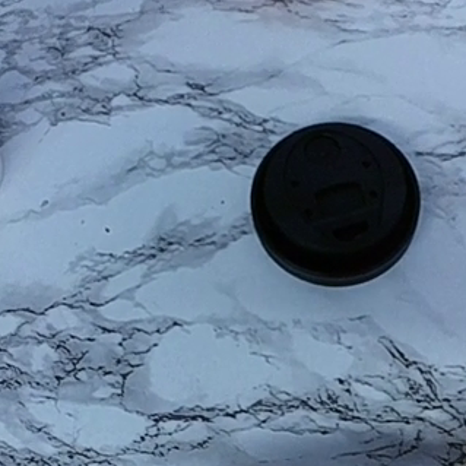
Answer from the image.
> Were the photo reflected across its horizontal midline, where would the black lid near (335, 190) end up, right or left?
right
> Rotate the picture 90 degrees anticlockwise: which edge, bottom or top, is the black lid now closer to?
top
